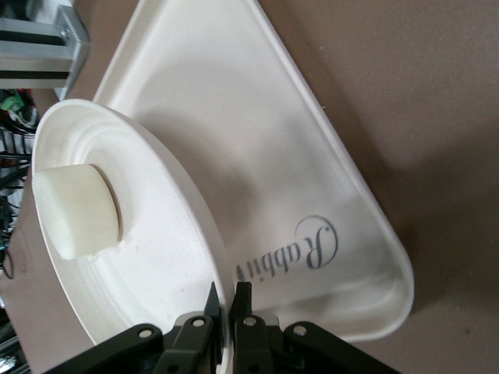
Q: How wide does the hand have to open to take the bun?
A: 5.3 centimetres
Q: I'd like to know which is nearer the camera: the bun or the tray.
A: the tray
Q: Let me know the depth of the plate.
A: 21.4 centimetres
